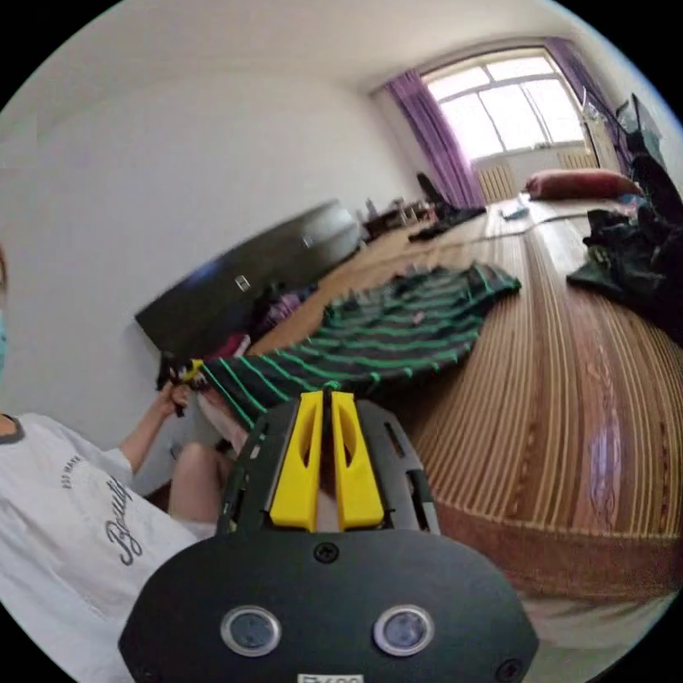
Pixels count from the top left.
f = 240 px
From where this photo was taken, how far away is point (157,484) (feet)? Number only.

4.0

I need to know if point (494,452) is closer than 2 feet to the camera. Yes or no?

Yes.

Please compare point (194,482) and point (281,176) and say which is nearer to the camera.

point (194,482)

What is the direct line distance between point (147,243) and point (515,384) (feet)? Number only.

6.9

